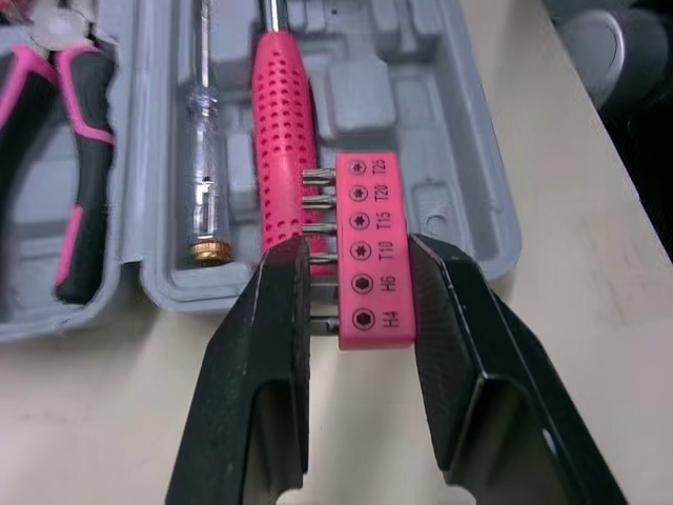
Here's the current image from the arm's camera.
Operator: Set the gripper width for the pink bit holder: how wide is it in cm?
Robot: 1.6 cm
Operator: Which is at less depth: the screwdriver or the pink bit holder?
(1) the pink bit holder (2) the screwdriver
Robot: (1) the pink bit holder
